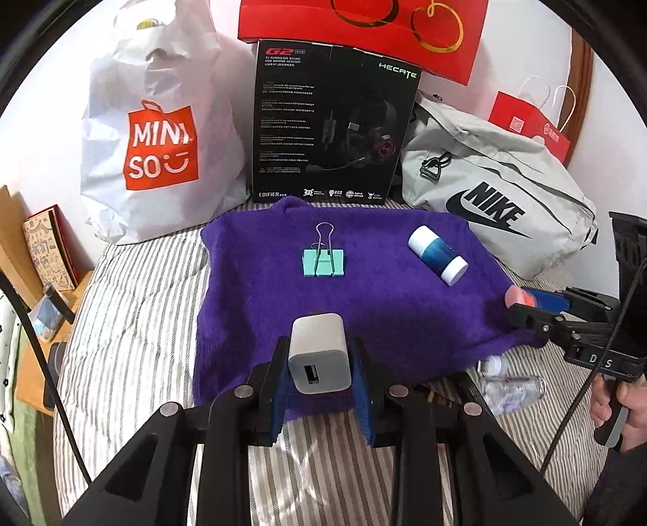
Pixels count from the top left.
[request] What is the camera-relative position of the binder clip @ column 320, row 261, in m, with the axes x right, y up, z forward?
[reply] 0.000, 0.019, 0.253
[request] What is the 3D position of the white charger relative to the camera, given as x, y, z in m with axes x right, y up, z forward?
[reply] -0.001, -0.032, 0.100
